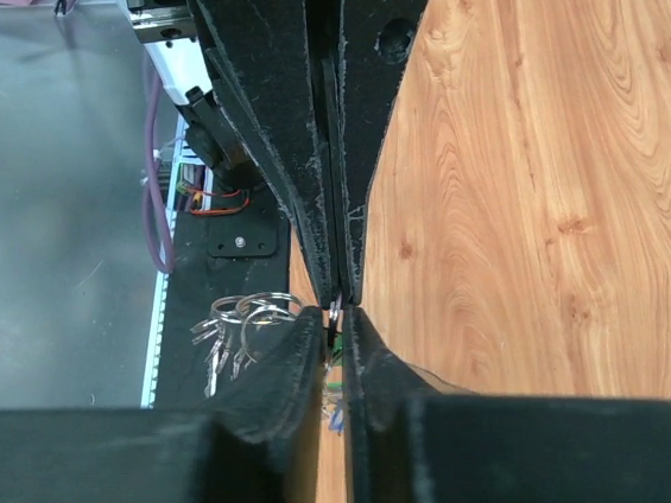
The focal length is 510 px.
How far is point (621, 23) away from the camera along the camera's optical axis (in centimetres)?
60.5

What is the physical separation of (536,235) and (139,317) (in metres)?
0.40

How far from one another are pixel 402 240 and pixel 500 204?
0.11m

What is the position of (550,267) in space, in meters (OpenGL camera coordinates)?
(0.208, -0.016, -0.494)

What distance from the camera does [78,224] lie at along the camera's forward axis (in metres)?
0.53

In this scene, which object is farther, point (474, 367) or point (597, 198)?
point (597, 198)

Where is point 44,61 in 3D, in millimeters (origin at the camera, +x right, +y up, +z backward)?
(-354, 232, -616)

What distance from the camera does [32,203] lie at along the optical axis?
541mm

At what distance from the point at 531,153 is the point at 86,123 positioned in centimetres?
49.5

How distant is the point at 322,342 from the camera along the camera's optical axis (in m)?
0.11

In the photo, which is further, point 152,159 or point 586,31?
point 586,31

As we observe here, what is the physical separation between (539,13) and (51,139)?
23.24 inches

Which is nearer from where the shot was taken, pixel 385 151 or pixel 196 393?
pixel 196 393

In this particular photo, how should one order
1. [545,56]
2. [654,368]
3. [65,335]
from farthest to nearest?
[545,56] → [65,335] → [654,368]

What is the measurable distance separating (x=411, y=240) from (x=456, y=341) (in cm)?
10.8

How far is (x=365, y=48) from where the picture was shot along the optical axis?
100 millimetres

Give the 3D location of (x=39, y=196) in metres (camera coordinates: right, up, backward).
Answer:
(-0.318, 0.059, -0.544)

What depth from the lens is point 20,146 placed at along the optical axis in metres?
0.57

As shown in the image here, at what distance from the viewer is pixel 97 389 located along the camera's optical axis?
1.521ft

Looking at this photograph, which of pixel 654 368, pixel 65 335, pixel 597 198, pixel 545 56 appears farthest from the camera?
pixel 545 56

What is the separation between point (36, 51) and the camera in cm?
62.2

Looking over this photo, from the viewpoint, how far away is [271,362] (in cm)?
10.0

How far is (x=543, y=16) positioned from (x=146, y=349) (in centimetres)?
58.5
